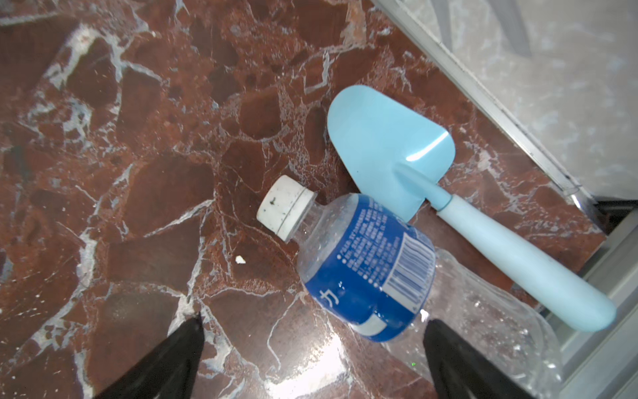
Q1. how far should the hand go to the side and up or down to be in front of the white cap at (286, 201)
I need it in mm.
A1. left by 11 millimeters, up by 34 millimeters

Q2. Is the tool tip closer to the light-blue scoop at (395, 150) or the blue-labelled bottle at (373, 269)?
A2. the blue-labelled bottle

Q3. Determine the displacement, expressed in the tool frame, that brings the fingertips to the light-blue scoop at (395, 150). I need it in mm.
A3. right by 61 millimeters, up by 47 millimeters, forward by 91 millimeters

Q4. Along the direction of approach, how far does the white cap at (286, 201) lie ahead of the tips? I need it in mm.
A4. approximately 44 millimeters

